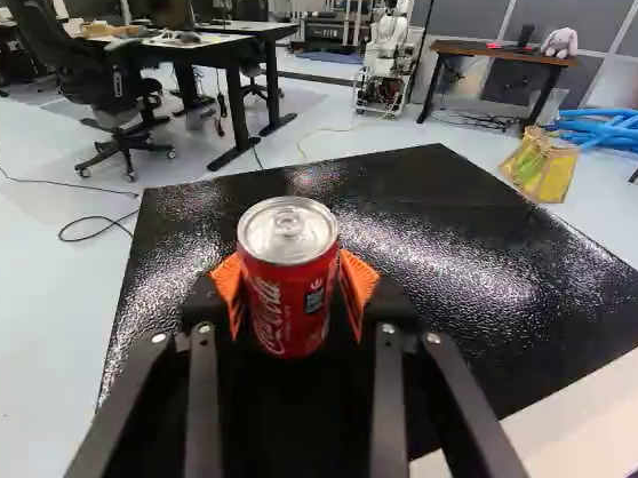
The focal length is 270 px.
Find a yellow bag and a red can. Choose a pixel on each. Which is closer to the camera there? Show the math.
Yellow bag: at (540, 168), depth ~ 166.4 cm
Red can: at (286, 232), depth ~ 14.7 cm
Comparison: 14.7 < 166.4
Closer to the camera: red can
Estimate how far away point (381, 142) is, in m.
2.318
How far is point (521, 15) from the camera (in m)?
2.370
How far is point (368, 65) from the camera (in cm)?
266.9
